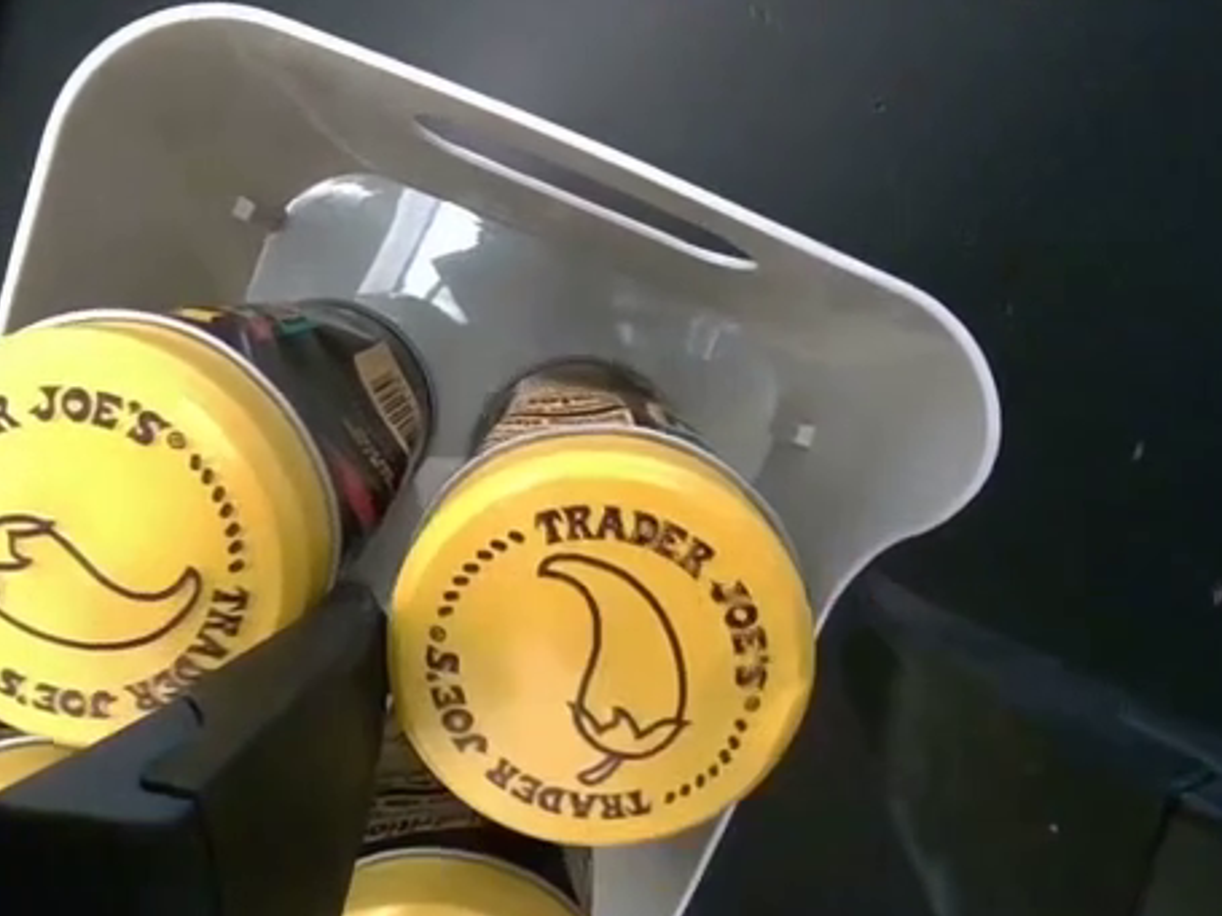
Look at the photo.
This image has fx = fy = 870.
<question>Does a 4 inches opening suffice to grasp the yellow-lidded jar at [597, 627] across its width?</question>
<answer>Yes.</answer>
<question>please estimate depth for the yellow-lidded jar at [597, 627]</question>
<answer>~3.6 inches.</answer>
